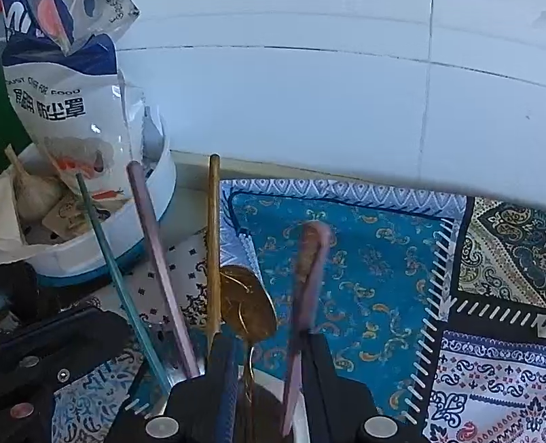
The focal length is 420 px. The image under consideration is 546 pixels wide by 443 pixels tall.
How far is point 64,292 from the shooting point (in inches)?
12.89

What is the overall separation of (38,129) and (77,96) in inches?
2.31

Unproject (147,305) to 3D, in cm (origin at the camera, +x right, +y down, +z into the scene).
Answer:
(-10.8, 7.2, 34.6)

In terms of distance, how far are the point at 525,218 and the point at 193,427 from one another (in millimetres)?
321

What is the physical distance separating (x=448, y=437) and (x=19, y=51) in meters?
0.413

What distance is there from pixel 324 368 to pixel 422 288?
268 mm

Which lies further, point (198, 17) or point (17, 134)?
point (17, 134)

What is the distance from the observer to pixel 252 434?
8.39 inches

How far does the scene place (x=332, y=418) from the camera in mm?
81

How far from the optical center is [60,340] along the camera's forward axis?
0.129 m

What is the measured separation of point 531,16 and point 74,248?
361 mm

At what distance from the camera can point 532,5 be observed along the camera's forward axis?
199 mm

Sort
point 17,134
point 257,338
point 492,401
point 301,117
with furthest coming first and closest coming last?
point 17,134
point 301,117
point 492,401
point 257,338

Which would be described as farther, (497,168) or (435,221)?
(435,221)

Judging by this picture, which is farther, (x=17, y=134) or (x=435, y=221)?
(x=17, y=134)

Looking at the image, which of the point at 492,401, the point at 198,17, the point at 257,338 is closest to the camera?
the point at 257,338

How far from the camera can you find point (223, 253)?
1.140 ft

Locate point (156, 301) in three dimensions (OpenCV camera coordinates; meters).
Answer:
(-0.102, 0.070, 0.353)

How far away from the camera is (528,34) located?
21.5 cm

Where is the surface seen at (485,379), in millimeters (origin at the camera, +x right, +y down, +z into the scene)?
(165, 120, 277)

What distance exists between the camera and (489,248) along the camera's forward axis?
344 millimetres

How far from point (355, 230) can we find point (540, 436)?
248 millimetres

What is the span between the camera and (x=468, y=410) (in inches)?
10.48
